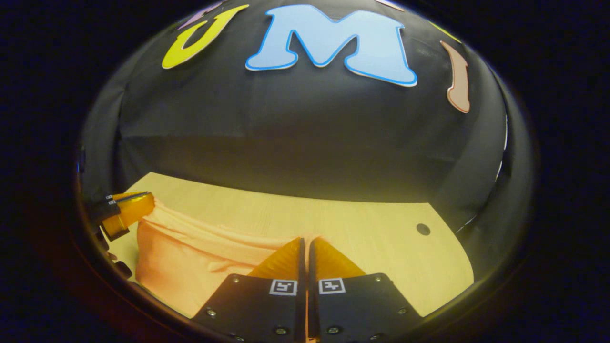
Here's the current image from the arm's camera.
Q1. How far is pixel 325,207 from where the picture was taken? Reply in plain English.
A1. Along the camera's viewing axis, pixel 325,207 is 15.1 inches out.

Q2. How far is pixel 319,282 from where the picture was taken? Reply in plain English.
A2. Along the camera's viewing axis, pixel 319,282 is 2.6 inches out.

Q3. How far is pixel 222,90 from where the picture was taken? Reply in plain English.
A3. Along the camera's viewing axis, pixel 222,90 is 9.8 inches out.

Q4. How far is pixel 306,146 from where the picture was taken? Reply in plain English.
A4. Along the camera's viewing axis, pixel 306,146 is 12.6 inches out.

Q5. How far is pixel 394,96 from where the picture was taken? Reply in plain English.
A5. Along the camera's viewing axis, pixel 394,96 is 9.3 inches out.

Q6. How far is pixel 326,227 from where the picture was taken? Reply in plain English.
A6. Along the camera's viewing axis, pixel 326,227 is 12.6 inches out.

